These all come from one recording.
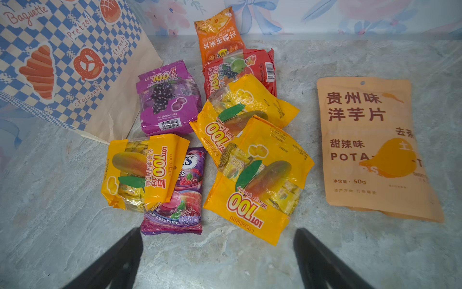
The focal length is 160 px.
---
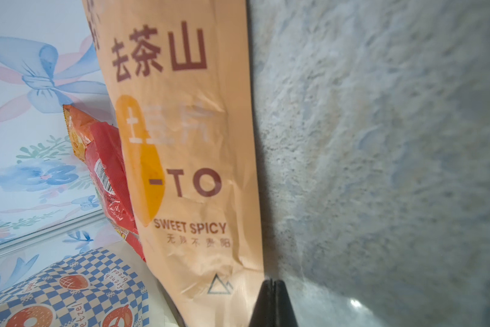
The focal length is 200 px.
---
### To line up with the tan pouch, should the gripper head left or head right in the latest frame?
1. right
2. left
2

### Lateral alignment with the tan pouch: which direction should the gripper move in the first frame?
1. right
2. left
1

